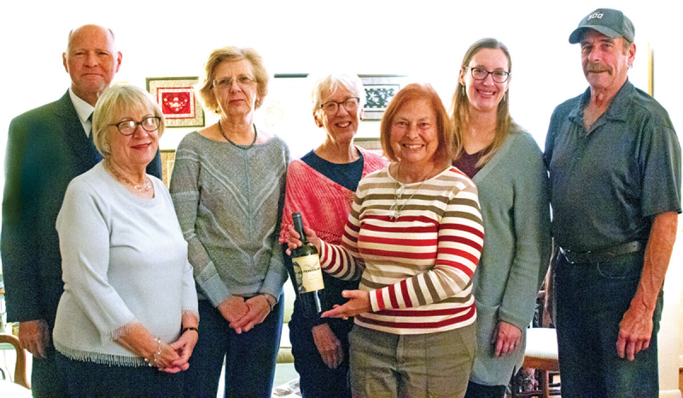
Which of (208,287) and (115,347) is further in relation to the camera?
(208,287)

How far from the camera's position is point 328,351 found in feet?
5.45

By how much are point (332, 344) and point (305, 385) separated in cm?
20

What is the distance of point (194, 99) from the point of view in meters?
4.31

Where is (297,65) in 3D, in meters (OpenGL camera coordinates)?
(-0.36, 1.10, -4.21)

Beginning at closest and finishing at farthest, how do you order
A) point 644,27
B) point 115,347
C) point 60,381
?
point 115,347 < point 60,381 < point 644,27

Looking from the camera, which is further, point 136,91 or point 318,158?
point 318,158

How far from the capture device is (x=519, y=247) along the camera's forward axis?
1561mm

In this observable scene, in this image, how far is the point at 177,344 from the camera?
1.50m

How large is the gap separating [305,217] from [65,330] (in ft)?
2.48

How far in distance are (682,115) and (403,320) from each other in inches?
125

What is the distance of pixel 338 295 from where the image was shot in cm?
168

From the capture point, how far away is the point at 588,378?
5.57ft

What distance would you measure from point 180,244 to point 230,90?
0.54 meters

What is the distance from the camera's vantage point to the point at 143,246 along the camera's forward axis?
1399 mm

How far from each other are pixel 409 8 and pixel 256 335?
3.05 meters

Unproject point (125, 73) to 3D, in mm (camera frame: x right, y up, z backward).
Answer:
(-1770, 1031, -4203)

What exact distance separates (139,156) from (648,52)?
3.63 meters

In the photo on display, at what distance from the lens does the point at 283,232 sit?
1.66m

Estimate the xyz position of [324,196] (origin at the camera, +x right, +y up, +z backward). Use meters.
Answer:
(-0.06, 0.01, -1.69)

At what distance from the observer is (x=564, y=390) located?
178 centimetres

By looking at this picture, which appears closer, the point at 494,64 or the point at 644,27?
the point at 494,64

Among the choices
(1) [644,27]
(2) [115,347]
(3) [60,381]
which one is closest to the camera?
(2) [115,347]
